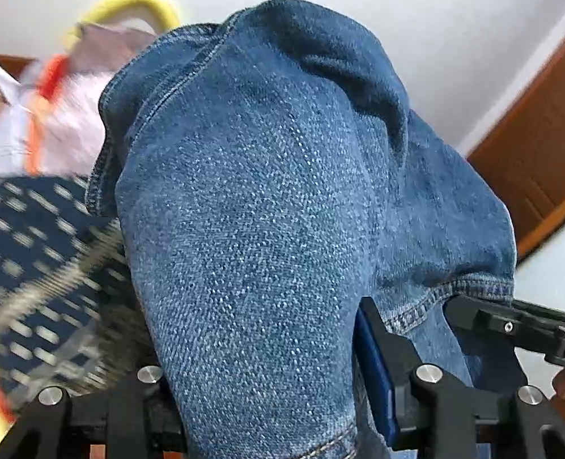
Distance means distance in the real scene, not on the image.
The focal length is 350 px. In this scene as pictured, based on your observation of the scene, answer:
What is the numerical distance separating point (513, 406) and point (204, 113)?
5.03 inches

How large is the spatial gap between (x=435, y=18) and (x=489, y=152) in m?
1.003

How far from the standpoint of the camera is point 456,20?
4.471 ft

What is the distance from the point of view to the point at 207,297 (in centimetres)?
9.0

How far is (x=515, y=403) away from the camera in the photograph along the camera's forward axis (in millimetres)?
62

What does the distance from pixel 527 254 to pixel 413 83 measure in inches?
41.62

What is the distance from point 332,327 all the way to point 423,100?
1.990 meters

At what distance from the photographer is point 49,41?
1010mm

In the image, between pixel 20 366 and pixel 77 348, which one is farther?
pixel 77 348

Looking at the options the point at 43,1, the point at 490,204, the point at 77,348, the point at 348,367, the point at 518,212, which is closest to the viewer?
the point at 348,367

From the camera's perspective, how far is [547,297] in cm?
105.8

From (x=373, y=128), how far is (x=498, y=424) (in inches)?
4.45

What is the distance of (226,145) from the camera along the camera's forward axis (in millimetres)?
108

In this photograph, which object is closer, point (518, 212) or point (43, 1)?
point (43, 1)

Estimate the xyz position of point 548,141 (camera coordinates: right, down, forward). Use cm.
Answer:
(155.0, -50.4, 154.6)

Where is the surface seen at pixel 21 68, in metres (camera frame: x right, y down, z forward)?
(-0.608, -0.364, 0.572)

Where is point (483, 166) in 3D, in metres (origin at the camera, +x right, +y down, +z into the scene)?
(1.311, -0.408, 1.985)

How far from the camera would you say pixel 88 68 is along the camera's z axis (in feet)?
1.440

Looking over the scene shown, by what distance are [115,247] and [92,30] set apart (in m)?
0.432

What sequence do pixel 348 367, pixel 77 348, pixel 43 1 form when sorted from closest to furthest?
pixel 348 367 → pixel 77 348 → pixel 43 1

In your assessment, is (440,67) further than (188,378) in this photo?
Yes

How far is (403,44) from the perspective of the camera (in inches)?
56.93

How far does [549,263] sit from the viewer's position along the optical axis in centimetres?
107.4
